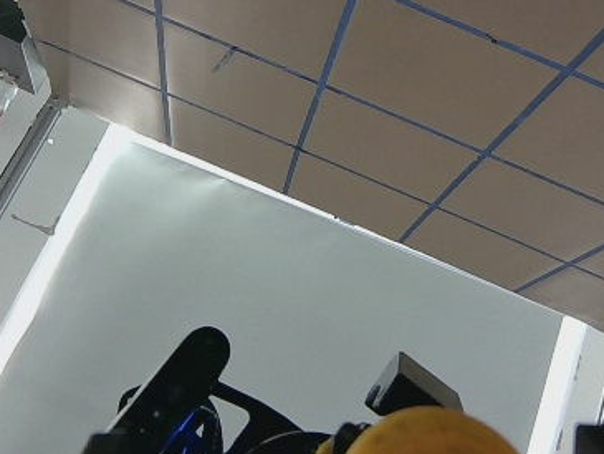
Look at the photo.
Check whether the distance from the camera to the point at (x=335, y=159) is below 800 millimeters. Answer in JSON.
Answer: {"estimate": false}
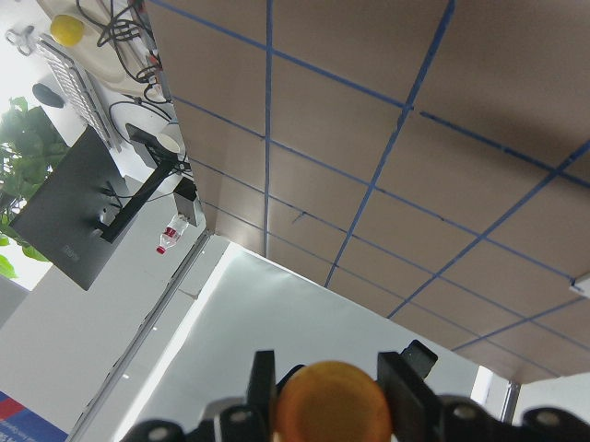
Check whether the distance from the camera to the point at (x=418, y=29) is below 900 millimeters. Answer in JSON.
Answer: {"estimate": true}
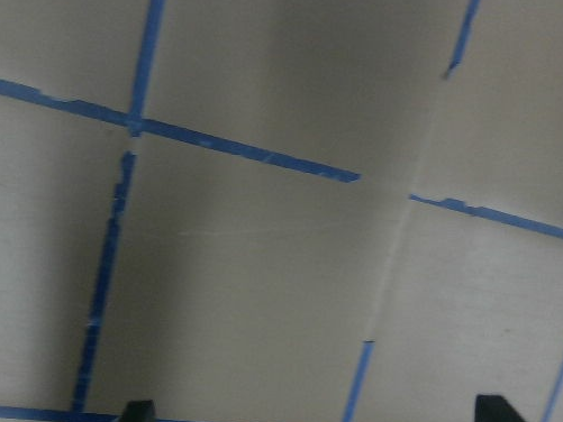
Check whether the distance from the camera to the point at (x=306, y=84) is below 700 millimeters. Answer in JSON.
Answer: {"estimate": true}
